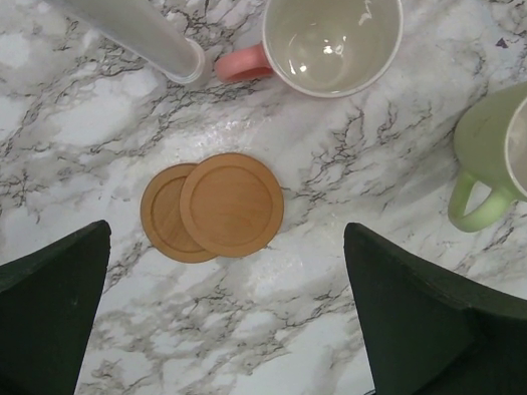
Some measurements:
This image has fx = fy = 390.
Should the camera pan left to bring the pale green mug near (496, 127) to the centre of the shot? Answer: no
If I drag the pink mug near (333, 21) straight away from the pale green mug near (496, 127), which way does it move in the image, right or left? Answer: left
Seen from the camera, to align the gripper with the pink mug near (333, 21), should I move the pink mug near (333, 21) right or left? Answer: left
